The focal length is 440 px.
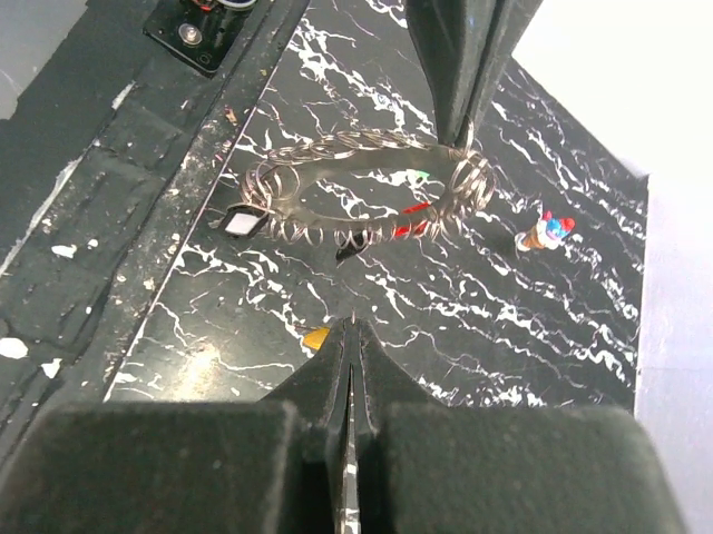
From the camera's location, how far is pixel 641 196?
0.819m

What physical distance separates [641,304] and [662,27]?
0.431m

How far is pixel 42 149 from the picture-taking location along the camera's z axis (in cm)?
32.9

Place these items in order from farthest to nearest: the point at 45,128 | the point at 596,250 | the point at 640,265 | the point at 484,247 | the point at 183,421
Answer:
1. the point at 640,265
2. the point at 596,250
3. the point at 484,247
4. the point at 45,128
5. the point at 183,421

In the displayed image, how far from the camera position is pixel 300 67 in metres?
0.466

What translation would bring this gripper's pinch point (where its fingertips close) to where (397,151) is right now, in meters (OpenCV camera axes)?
(0.020, -0.074, 0.048)

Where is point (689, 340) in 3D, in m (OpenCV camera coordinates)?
(0.514, 0.108, 0.669)

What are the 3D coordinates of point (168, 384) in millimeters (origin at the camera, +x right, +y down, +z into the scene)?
(-150, 90, 346)

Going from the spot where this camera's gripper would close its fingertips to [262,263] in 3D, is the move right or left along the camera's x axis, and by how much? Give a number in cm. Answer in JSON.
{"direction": "left", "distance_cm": 8.6}

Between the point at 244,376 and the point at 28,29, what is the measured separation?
12.81 inches

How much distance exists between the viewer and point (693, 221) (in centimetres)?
74.6

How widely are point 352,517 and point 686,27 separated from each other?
2.649ft

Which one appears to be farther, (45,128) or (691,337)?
(691,337)

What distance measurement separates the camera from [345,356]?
10.6 cm

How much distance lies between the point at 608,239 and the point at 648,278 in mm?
120

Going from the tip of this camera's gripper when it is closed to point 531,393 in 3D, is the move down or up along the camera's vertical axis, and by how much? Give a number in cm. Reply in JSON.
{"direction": "down", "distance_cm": 13.9}

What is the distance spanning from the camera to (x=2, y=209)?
1.012ft

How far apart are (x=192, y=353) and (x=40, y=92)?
0.235 meters

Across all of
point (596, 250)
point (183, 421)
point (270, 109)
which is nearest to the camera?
point (183, 421)

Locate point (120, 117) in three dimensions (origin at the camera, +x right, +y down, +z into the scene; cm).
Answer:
(-19.9, -13.0, 36.5)

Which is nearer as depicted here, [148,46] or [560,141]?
[148,46]

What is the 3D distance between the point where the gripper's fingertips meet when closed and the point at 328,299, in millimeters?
287

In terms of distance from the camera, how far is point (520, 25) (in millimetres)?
175

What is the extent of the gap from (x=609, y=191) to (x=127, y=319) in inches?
30.39

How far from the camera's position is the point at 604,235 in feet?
2.382

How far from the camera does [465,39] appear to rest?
0.578ft

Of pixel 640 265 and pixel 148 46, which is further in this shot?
pixel 640 265
